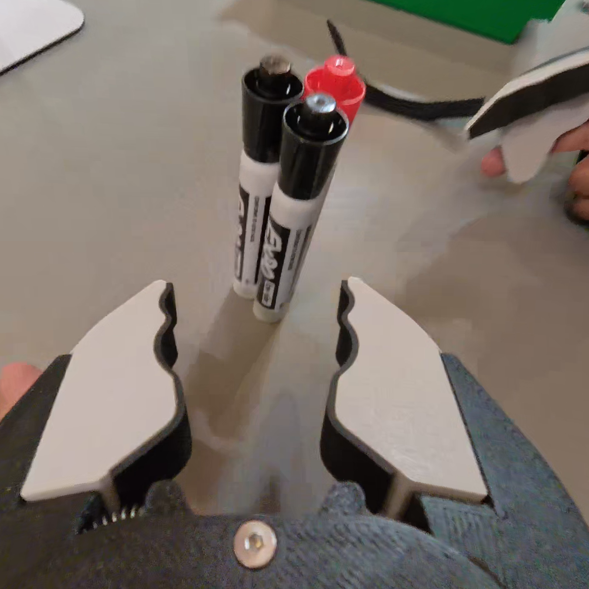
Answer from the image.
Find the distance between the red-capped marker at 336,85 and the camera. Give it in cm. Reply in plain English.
Maybe 10.4 centimetres.
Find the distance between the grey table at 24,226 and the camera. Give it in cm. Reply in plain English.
Maybe 19.5 centimetres.
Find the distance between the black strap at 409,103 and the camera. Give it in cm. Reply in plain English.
Maybe 30.0 centimetres.
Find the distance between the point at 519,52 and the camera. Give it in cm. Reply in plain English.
Maybe 38.9 centimetres.
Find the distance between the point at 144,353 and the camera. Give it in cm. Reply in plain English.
Maybe 8.6 centimetres.
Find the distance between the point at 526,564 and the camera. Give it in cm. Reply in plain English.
Maybe 5.4 centimetres.
